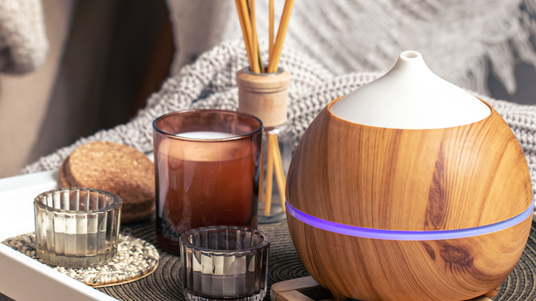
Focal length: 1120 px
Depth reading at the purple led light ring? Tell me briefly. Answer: 70.8 cm from the camera.
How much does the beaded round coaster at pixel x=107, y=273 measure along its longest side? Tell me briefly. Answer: It's 11.7 cm long.
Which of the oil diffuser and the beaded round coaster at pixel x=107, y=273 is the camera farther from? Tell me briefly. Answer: The more distant is the beaded round coaster.
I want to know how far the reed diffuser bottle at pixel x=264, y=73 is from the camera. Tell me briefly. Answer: It's about 89.2 cm away.
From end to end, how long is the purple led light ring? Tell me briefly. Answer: About 15.1 cm.
